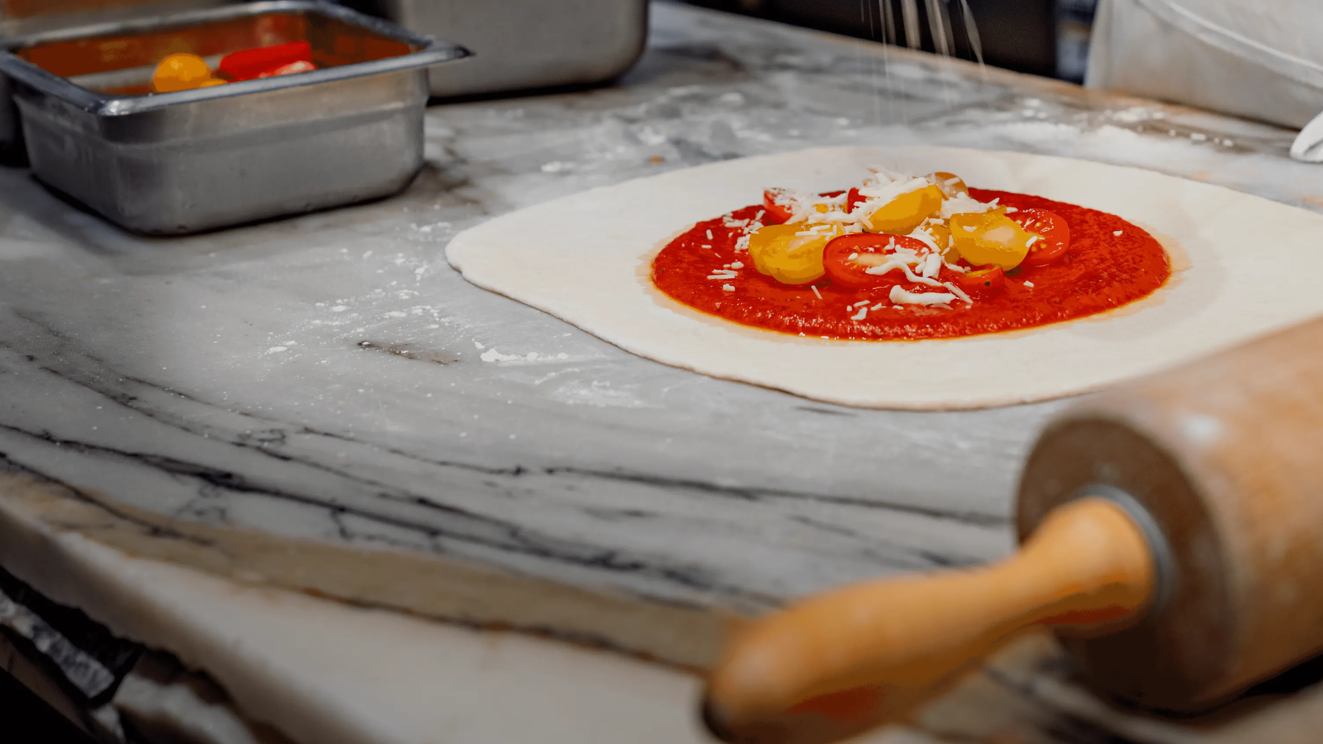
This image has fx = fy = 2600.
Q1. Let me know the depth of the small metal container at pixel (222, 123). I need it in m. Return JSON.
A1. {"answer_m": 0.899}

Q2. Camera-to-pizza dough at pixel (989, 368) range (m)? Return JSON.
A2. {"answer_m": 0.785}

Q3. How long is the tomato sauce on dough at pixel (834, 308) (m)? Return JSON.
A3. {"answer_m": 0.165}

